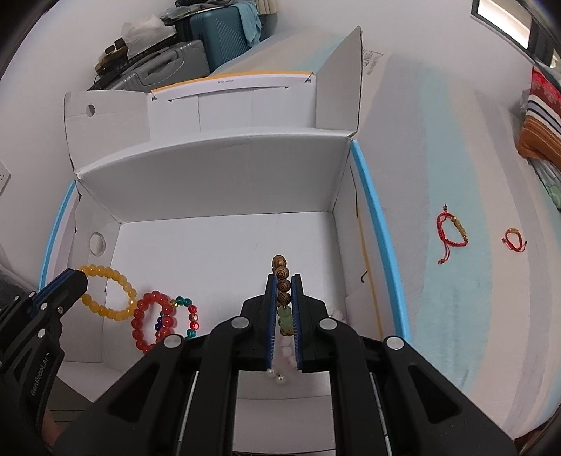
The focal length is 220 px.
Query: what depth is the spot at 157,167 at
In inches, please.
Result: Approximately 7.6 inches.
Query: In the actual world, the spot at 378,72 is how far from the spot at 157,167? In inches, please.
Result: Around 30.6 inches, point to point.
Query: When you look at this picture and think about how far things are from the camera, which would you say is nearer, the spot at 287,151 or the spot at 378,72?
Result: It's the spot at 287,151.
